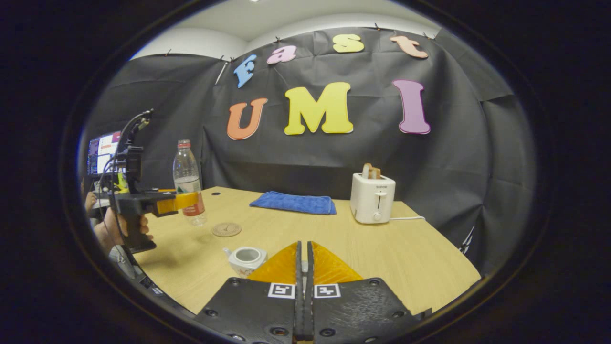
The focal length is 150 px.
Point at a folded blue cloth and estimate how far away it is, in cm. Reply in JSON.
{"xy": [293, 202], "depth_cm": 62.3}
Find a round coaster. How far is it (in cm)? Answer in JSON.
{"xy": [226, 230], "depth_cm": 37.9}
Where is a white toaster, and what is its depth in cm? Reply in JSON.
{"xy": [373, 204], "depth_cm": 43.1}
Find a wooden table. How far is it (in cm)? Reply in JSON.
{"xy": [391, 258], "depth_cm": 25.6}
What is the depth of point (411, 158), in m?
0.540
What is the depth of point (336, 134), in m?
0.665
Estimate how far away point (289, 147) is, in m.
0.761
